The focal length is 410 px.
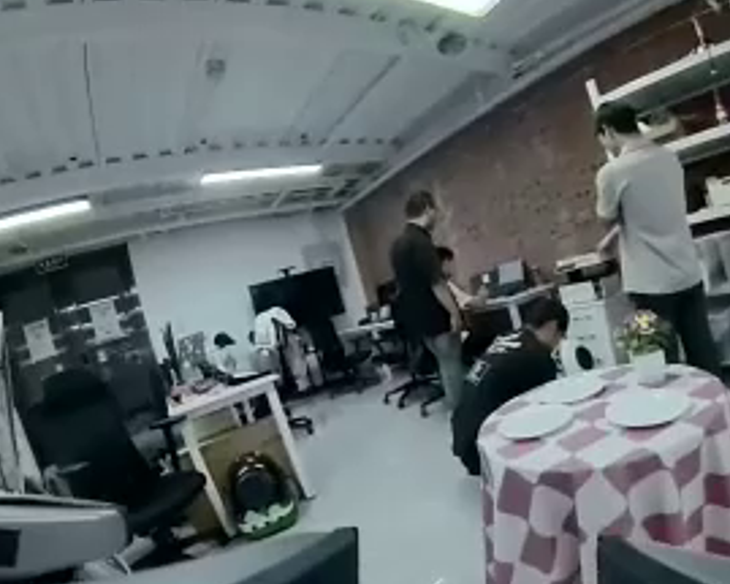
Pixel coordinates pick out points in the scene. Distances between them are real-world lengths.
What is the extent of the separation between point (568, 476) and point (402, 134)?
4.77 meters

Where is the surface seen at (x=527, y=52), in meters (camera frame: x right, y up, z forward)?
(1.309, 2.147, 3.206)

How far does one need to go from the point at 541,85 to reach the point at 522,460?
347.5 centimetres

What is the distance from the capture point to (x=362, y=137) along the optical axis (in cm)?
469.8

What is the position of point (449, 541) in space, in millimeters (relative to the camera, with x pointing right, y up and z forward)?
(291, -980, 1414)

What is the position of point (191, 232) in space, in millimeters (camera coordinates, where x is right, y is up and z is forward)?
(-2256, 783, 5424)

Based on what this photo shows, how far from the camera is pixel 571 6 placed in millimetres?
2620

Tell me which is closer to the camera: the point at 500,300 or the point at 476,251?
the point at 500,300

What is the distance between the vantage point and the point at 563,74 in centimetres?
292.6

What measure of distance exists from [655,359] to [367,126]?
4242 millimetres

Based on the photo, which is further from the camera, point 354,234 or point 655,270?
point 354,234

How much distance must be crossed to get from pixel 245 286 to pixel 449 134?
3.19 meters

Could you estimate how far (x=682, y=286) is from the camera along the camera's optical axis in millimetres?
1408

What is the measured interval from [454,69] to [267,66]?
162.2cm

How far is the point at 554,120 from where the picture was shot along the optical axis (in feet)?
10.08

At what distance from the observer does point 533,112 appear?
325.2 cm

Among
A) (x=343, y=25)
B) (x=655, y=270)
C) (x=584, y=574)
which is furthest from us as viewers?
(x=343, y=25)

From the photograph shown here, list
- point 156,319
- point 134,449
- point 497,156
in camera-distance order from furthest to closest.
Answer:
1. point 156,319
2. point 497,156
3. point 134,449

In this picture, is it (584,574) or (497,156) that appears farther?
(497,156)

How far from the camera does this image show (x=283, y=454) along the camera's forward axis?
7.447ft

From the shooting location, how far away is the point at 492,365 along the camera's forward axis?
161.4 centimetres

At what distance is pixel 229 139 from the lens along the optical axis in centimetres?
394.8

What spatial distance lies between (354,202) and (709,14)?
15.377 feet
